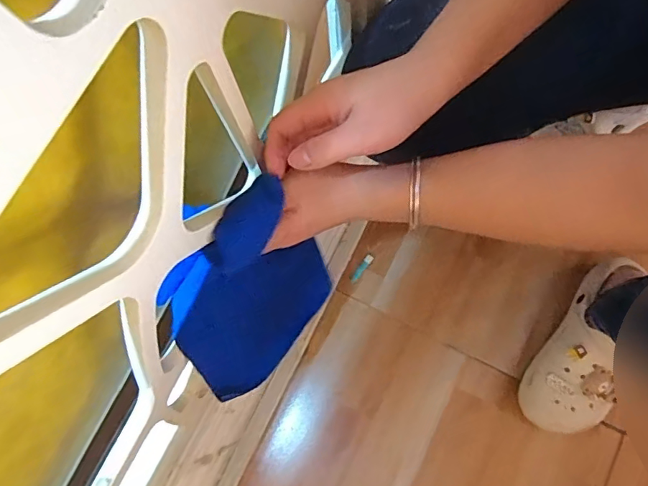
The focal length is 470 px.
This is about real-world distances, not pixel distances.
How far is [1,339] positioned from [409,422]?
488 millimetres

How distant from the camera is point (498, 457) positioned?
1.893 ft

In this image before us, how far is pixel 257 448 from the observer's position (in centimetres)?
60.8

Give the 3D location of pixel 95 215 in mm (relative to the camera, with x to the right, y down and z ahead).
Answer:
(-173, -21, 375)

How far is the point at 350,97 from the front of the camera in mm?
326

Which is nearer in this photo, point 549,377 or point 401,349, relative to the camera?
point 549,377

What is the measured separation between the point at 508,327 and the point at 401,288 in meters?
0.154

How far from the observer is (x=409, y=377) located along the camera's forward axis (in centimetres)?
60.8

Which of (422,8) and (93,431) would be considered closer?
(422,8)

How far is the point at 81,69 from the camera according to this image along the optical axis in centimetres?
19.9

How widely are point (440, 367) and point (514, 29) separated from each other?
416 mm

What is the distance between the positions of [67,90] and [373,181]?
23.2 centimetres

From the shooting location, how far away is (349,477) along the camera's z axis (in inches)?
22.84

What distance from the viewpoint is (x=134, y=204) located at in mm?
395

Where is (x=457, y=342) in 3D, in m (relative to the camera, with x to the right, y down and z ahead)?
(0.180, 0.133, 0.610)

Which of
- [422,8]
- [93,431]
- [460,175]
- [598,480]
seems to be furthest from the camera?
[598,480]

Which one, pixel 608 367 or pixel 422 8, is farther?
pixel 608 367

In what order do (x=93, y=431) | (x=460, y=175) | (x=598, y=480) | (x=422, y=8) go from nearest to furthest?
(x=460, y=175), (x=422, y=8), (x=93, y=431), (x=598, y=480)

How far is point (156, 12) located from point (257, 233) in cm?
18.4

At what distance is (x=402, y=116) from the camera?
0.324m

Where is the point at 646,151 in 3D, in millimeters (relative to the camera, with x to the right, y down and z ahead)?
(216, -62, 302)

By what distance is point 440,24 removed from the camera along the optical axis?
13.13 inches

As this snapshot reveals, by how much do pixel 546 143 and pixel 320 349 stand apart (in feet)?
1.287
